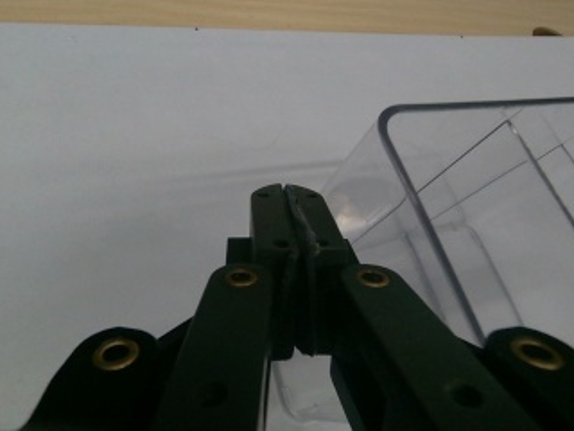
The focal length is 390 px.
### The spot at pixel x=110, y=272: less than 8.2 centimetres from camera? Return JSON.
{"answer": false}

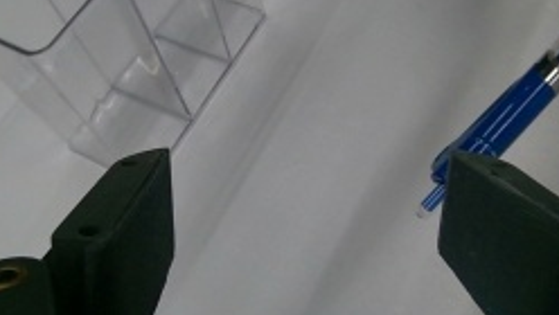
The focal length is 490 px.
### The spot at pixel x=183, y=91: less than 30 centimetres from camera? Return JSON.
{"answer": true}

